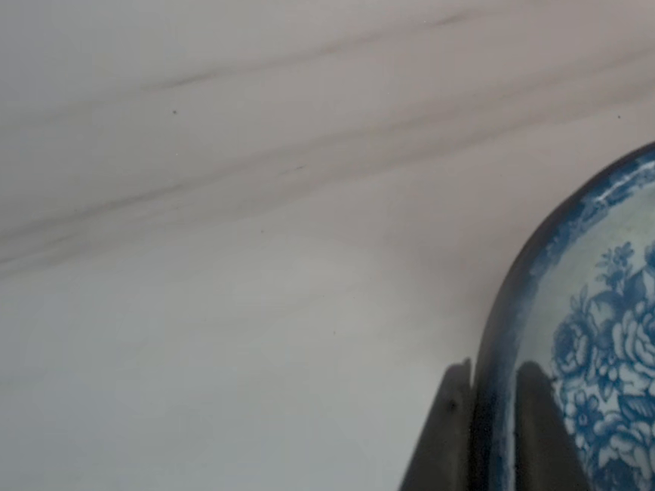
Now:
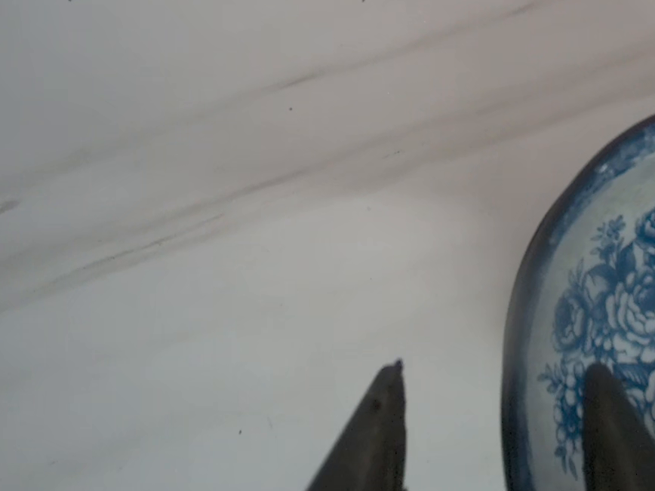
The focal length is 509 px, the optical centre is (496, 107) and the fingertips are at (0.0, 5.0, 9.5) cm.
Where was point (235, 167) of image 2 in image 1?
[97, 179]
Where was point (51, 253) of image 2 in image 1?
out of view
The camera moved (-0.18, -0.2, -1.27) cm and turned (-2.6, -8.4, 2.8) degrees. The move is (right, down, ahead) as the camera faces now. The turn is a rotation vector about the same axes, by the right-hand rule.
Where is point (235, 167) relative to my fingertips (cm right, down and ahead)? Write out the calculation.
In image 1: (97, 179)
Lens distortion: small
Corrected for the turn = (97, 179) rotated by (2.6, 8.4, -2.8) degrees = (210, 166)
Shift in x = 210 - 235 = -25 px
Pixels from centre = 210 - 496 = -286 px
Depth = (focal length * move right - pixels from centre * move ahead) / shift = (509 * (-0.18) - (-286) * (-1.27)) / (-25) = (-91.62 - 363.22) / (-25) = -454.84 / (-25) = 18.2 cm
Right of the camera = (x - centre x) * depth / focal length = (235 - 496) * 18.2 / 509 = -9.3 cm
Down from the camera = (y - centre y) * depth / focal length = (167 - 107) * 18.2 / 509 = 2.1 cm
From the fingertips = (right, down, depth) - fingertips = (-9.3, 2.1, 18.2) - (0.0, 5.0, 9.5) = (-9.3, -2.9, 8.7) cm
Between the fingers? no
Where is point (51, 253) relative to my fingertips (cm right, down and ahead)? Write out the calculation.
In image 1: out of view, so can't triangulate
Depth by eye ≈ 18.0 cm
Right of the camera ≈ -15.7 cm
Down from the camera ≈ 4.8 cm
From the fingertips = (right, down, depth) - fingertips = (-15.7, 4.8, 18.0) - (0.0, 5.0, 9.5) = (-15.7, -0.2, 8.5) cm
Between the fingers? no
